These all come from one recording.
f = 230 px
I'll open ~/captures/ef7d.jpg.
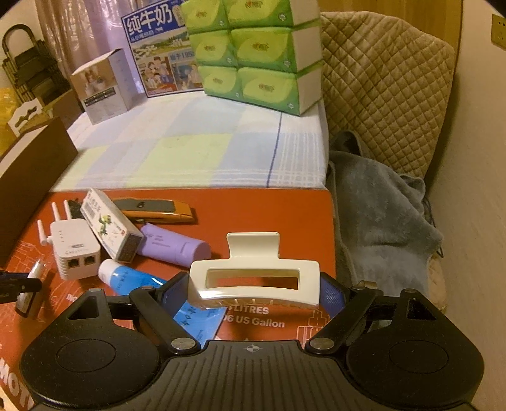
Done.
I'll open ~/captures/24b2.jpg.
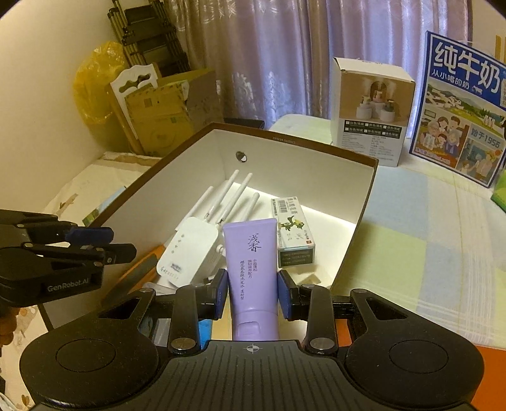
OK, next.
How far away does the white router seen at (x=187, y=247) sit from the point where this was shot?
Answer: 27.8 cm
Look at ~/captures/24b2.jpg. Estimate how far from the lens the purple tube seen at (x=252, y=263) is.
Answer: 14.8 cm
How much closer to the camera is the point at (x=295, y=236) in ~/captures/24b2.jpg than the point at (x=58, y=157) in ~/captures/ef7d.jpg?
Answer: 14.6 cm
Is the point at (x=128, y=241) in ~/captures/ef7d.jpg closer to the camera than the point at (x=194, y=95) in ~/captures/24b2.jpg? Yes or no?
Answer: Yes
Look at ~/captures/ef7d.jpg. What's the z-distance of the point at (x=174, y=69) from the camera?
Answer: 50.4 cm
